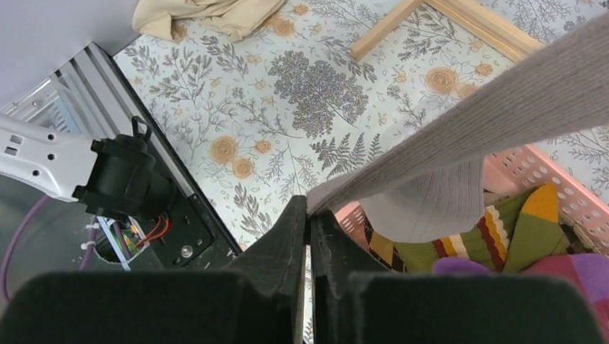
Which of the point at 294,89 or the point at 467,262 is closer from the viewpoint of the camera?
the point at 467,262

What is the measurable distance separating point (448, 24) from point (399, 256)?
325mm

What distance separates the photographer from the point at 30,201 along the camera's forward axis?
568mm

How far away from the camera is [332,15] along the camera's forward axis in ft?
1.851

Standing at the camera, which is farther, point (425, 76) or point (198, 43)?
point (198, 43)

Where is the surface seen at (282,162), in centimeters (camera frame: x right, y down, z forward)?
(-2.9, -1.3, 51.3)

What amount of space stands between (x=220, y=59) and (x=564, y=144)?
0.469m

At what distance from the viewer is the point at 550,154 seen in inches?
17.74

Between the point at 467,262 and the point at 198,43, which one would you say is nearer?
the point at 467,262

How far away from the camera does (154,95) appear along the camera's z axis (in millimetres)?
583

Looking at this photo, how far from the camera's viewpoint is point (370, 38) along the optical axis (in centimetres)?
51.7

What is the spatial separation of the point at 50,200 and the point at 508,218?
1.937ft

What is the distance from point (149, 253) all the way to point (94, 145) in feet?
0.590

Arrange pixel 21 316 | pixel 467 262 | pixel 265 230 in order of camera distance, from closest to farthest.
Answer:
pixel 21 316 < pixel 467 262 < pixel 265 230

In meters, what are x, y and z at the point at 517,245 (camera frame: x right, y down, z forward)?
(0.199, 0.069, 0.362)

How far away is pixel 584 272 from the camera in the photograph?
354mm

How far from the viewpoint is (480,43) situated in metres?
0.508

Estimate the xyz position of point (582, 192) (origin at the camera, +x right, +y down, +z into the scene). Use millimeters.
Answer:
(257, 19, 356)

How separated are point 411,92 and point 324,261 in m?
0.458

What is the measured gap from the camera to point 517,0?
0.516 m

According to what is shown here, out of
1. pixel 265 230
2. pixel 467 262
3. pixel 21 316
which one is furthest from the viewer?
pixel 265 230

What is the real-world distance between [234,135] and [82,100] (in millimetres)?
265

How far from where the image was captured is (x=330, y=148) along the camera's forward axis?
1.661ft
